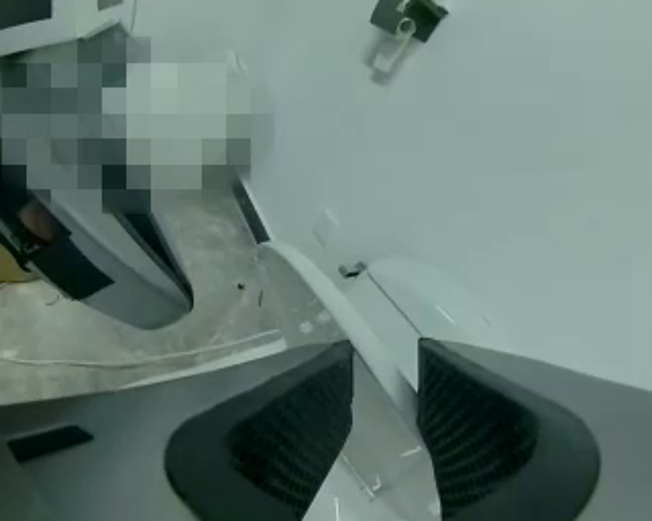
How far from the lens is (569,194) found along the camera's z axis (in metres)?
0.479

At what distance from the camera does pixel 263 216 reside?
1.315 metres

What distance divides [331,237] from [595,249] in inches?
29.36

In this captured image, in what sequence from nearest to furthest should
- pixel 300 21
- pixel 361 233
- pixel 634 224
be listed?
pixel 634 224
pixel 361 233
pixel 300 21

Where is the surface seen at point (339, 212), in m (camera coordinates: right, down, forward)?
(0.040, -0.151, 0.972)

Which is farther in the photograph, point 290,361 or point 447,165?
point 447,165

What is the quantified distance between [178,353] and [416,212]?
0.771 meters

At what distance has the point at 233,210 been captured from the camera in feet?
4.651

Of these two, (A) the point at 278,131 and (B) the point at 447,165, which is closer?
(B) the point at 447,165

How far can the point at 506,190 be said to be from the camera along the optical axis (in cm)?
57.8

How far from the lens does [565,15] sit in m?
0.400

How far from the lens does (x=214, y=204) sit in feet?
4.540

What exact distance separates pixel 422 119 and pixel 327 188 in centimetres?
40.5

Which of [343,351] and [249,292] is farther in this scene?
[249,292]

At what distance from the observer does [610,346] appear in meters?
0.446

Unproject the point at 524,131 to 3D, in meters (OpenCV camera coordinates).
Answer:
(0.422, -0.267, 0.526)

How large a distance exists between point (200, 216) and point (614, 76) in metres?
1.445

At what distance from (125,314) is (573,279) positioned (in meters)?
0.675

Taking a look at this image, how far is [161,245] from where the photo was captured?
15.7 cm

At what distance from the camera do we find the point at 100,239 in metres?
0.105

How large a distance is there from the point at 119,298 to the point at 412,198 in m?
0.735

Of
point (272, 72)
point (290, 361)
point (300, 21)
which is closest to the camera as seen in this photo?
point (290, 361)

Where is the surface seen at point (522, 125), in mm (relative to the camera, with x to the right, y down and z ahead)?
(420, -282, 527)
